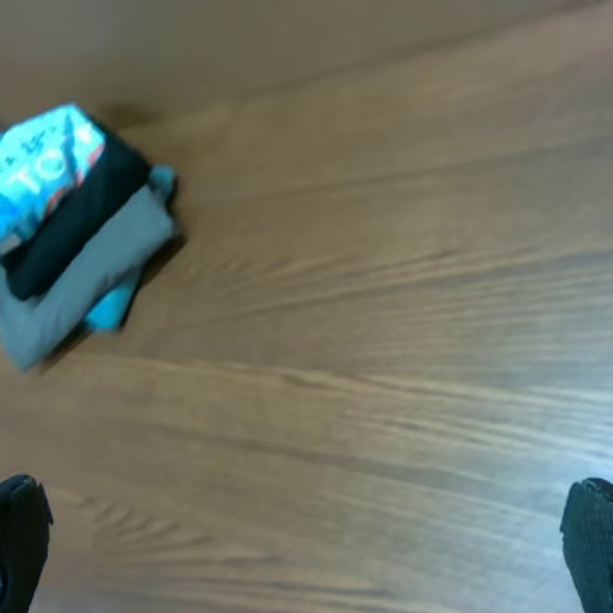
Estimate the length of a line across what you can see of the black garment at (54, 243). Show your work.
True size ≈ 23.0 cm
Opposite edges: (13, 295), (132, 148)
Size in the image = √((132 − 13)² + (295 − 148)²) = 189 px
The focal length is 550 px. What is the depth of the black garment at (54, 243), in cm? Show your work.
Depth = focal length × true size / size in the image = 550 × 23.0 / 189 = 66.9 cm
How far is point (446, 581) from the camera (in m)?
0.394
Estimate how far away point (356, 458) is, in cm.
46.5
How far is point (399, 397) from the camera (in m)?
0.467
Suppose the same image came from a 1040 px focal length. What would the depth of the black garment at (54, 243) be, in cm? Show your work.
Depth = focal length × true size / size in the image = 1040 × 23.0 / 189 = 126.6 cm
